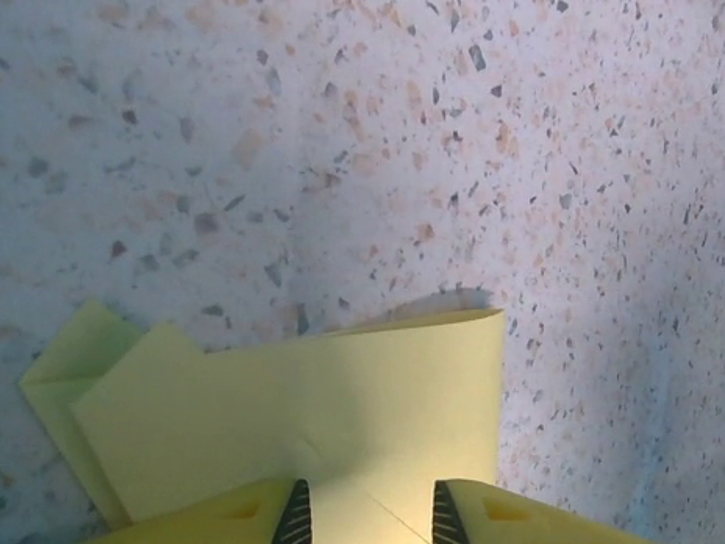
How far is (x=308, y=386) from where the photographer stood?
0.093 metres

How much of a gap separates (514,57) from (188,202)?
0.231 ft

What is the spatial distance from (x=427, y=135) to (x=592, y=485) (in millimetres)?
108

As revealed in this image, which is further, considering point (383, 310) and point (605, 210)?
point (605, 210)

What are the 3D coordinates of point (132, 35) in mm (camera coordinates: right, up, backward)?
(-27, 28, -71)

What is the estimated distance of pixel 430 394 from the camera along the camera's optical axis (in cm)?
11.0

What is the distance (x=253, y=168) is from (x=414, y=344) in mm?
42

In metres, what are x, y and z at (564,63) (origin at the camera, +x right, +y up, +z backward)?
(0.042, 0.043, -0.125)

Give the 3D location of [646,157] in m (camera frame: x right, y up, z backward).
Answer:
(0.071, 0.029, -0.153)

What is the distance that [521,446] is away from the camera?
13.4cm

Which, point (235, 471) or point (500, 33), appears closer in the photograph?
point (235, 471)

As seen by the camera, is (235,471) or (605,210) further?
(605,210)

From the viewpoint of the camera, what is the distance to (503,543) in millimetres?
68

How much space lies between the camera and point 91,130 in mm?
69

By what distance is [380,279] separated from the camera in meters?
0.100

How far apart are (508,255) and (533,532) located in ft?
0.203

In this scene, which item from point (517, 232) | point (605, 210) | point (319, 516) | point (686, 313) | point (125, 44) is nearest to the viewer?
point (125, 44)

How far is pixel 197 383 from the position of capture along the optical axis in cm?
8.1

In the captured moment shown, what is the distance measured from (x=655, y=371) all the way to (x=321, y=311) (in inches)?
4.80

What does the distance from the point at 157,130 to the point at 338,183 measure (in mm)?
28

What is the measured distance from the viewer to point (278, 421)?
3.57 inches

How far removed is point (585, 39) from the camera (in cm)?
12.9

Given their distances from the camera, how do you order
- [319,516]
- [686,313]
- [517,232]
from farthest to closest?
[686,313], [517,232], [319,516]
